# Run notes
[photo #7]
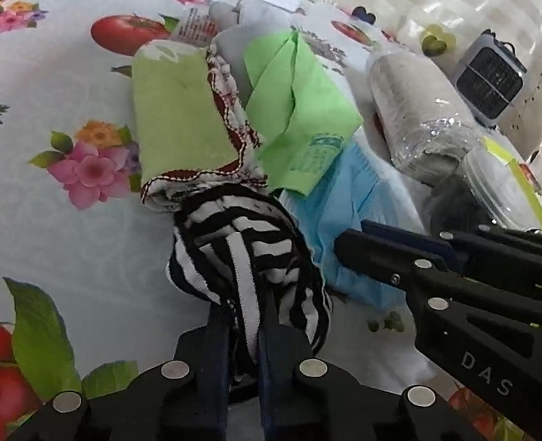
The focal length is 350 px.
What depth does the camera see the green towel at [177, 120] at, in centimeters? 14.3 centimeters
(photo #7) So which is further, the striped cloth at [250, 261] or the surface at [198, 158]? the surface at [198, 158]
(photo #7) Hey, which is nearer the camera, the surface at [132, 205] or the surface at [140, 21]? the surface at [132, 205]
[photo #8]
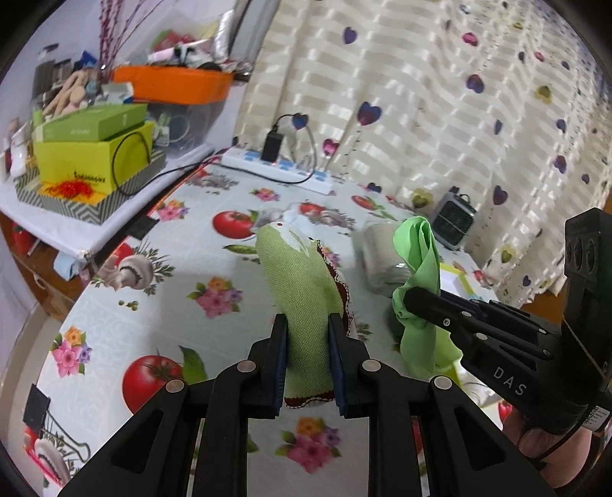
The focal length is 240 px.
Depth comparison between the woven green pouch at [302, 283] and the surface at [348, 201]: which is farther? the surface at [348, 201]
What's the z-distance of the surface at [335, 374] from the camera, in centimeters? 8.6 centimeters
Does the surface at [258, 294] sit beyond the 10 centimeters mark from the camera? yes
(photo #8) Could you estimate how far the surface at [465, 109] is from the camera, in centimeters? 44.6 centimeters
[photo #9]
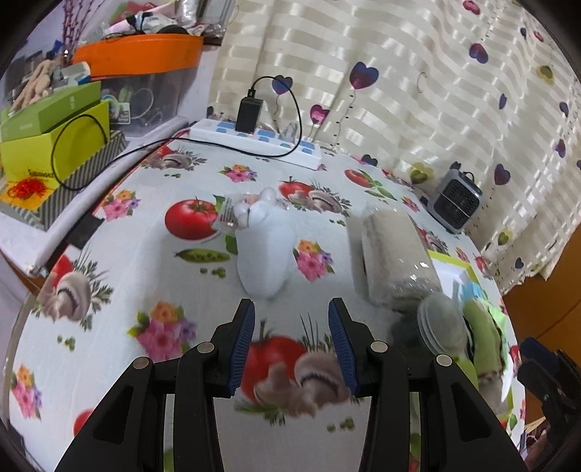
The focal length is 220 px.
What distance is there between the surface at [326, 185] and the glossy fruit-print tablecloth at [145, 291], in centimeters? 31.9 centimeters
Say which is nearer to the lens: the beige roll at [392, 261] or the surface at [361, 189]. the beige roll at [392, 261]
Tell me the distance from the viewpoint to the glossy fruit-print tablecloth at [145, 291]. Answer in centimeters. 16.7 centimeters
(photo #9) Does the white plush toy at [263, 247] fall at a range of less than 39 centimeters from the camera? yes
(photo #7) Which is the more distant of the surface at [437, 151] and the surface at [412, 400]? the surface at [437, 151]
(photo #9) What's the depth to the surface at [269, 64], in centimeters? 34.8 centimeters
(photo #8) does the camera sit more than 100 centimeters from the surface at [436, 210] no
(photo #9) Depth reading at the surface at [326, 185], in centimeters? 37.6 centimeters
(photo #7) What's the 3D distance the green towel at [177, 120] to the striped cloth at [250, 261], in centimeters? 7.3 centimeters
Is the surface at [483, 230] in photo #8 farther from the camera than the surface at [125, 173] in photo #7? yes
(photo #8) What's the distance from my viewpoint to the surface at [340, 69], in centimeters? 42.1 centimeters
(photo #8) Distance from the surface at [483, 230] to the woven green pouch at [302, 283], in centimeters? 80.2 centimeters
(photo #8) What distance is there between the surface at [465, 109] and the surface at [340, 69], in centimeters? 37.0 centimeters
